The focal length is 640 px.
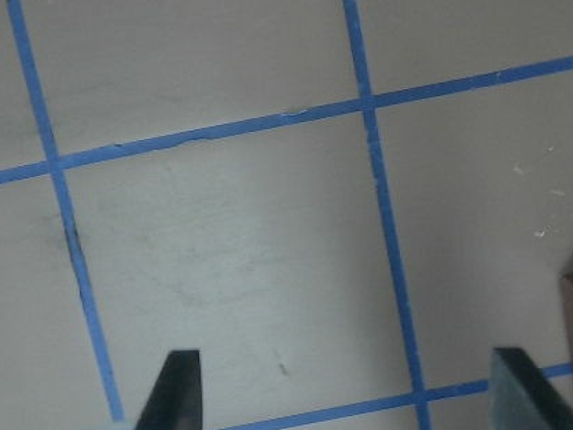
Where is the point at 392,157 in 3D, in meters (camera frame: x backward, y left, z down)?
(-0.478, -0.080, -0.044)

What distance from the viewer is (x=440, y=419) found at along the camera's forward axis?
0.504m

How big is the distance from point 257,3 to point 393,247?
21.0cm

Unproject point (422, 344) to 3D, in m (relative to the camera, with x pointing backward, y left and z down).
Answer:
(-0.497, -0.106, 0.100)

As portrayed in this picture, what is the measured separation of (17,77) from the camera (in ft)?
1.577

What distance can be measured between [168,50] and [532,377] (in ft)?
1.318

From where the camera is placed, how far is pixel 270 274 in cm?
49.0

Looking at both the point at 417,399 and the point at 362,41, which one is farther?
the point at 417,399

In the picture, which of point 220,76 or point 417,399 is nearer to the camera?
point 220,76

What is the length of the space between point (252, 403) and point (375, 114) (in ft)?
0.798

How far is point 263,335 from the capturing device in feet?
1.629

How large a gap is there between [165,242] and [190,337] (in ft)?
0.250

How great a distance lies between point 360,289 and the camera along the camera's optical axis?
491 millimetres

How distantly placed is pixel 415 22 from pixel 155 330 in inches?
12.02

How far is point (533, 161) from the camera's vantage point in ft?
1.572

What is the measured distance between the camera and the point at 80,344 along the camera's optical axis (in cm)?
50.0

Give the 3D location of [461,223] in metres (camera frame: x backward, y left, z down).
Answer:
(-0.484, -0.133, 0.006)

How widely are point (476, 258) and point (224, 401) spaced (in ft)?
0.737

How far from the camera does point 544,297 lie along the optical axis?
492 mm

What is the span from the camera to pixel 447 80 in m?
0.470
